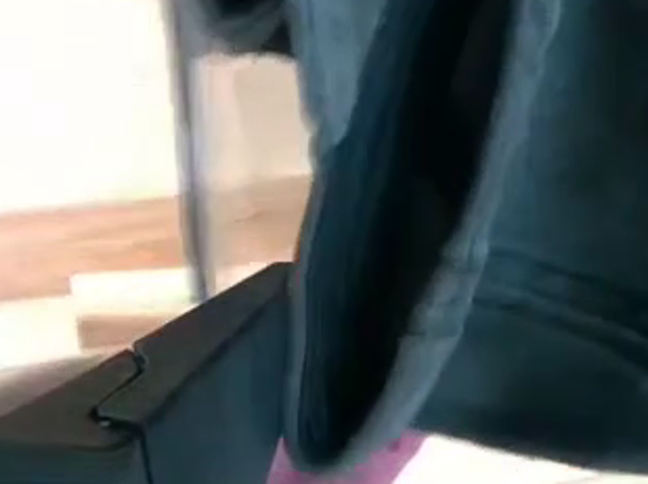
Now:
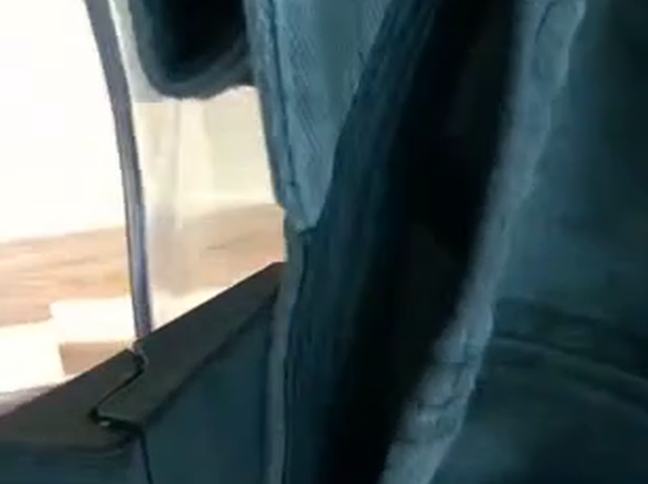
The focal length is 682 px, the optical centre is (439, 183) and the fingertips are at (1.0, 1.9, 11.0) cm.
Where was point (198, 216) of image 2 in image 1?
[229, 187]
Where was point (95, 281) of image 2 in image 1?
[119, 253]
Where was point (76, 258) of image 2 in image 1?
[104, 229]
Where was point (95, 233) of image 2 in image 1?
[124, 202]
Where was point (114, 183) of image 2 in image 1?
[164, 143]
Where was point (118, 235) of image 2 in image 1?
[147, 206]
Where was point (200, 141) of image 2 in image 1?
[234, 111]
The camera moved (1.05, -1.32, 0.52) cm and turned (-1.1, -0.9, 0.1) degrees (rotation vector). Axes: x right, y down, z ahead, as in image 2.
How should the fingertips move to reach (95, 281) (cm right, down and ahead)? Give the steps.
Same point in image 1: (119, 253)
Lens distortion: small
Without the rotation = (119, 253) rotated by (1.1, 0.9, -0.1) degrees = (133, 240)
Shift in y = 240 − 281 = -41 px
Pixels from centre = 240 − 183 = 57 px
Depth = (focal length × move down − pixels from centre × move ahead) / shift = (682 × (-1.32) − 57 × 0.52) / (-41) = (-900.24 − 29.64) / (-41) = -929.88 / (-41) = 22.7 cm
Right of the camera ≈ -11.6 cm
Down from the camera ≈ 3.3 cm
From the fingertips = (right, down, depth) − fingertips = (-11.6, 3.3, 22.7) − (1.0, 1.9, 11.0) = (-12.6, 1.4, 11.7) cm
Is that point where the fingertips would close? no
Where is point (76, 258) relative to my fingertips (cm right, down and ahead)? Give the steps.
Same point in image 1: (104, 229)
Lens distortion: small
Without the rotation = (104, 229) rotated by (1.1, 0.9, -0.1) degrees = (118, 216)
Shift in x = 118 − 76 = 42 px
Pixels from centre = 118 − 439 = -321 px
Depth = (focal length × move right − pixels from centre × move ahead) / shift = (682 × 1.05 − (-321) × 0.52) / 42 = (716.1 − (-166.92)) / 42 = 883.02 / 42 = 21.0 cm
Right of the camera = (x − centre x) × depth / focal length = (76 − 439) × 21.0 / 682 = -11.2 cm
Down from the camera = (y − centre y) × depth / focal length = (258 − 183) × 21.0 / 682 = 2.3 cm
From the fingertips = (right, down, depth) − fingertips = (-11.2, 2.3, 21.0) − (1.0, 1.9, 11.0) = (-12.2, 0.4, 10.0) cm
Is that point where the fingertips would close? no
